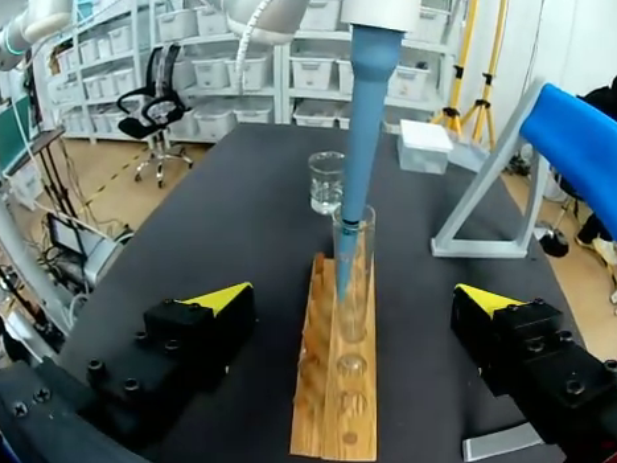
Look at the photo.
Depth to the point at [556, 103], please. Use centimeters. 16.2
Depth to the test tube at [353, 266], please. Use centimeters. 14.3
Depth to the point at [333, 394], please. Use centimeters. 17.4
